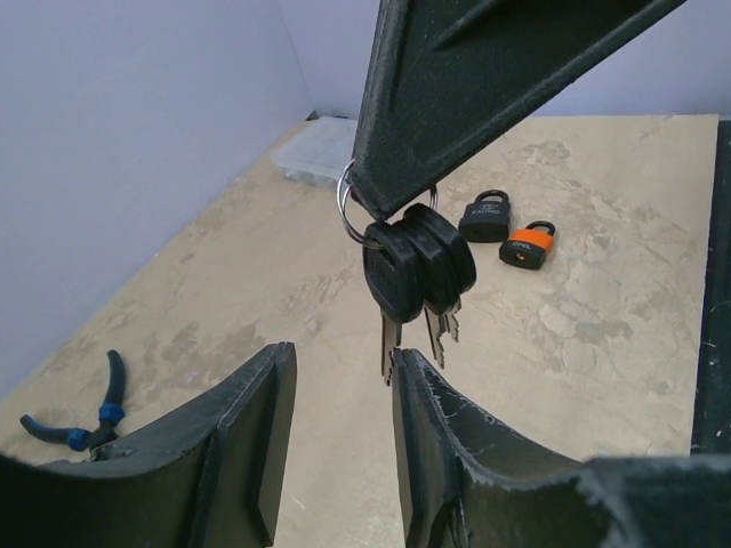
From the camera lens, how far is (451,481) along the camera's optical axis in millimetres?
62

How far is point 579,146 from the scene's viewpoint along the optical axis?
0.662m

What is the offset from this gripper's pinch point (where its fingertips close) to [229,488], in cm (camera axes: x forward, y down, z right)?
(-6.6, 1.0, -1.6)

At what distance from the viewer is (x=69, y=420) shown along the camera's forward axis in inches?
21.18

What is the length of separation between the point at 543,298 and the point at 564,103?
1.382 ft

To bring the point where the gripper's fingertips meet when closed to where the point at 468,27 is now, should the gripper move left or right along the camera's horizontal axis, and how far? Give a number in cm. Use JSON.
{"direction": "right", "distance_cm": 2.9}

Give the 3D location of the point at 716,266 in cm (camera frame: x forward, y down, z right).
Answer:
(45.8, -0.7, 33.3)

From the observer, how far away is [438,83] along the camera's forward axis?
0.106 meters

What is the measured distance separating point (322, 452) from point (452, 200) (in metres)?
0.369

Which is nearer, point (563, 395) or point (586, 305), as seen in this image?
point (563, 395)

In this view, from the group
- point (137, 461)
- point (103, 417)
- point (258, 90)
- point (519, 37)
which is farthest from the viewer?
point (258, 90)

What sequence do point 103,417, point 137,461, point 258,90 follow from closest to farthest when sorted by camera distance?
point 137,461
point 103,417
point 258,90

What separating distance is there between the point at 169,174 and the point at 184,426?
29.62 inches

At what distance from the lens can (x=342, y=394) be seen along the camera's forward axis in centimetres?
46.6

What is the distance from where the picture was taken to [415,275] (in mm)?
106

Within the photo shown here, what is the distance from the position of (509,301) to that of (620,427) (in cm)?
15.9

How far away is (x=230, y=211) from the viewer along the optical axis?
0.789 m

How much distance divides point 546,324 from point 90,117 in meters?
0.625

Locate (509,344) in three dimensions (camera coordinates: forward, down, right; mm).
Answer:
(457, 66, 135)

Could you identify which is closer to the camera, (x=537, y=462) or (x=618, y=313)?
(x=537, y=462)

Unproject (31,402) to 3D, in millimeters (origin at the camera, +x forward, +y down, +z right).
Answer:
(580, 153, -398)

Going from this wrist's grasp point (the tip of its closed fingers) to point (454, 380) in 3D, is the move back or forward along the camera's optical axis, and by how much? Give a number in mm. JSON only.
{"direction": "forward", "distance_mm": 297}

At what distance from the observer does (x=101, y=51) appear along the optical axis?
0.651m

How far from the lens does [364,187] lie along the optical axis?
0.353 ft

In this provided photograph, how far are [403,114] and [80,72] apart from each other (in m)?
0.685

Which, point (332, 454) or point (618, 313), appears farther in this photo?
point (618, 313)

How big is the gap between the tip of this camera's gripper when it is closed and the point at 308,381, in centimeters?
35.3
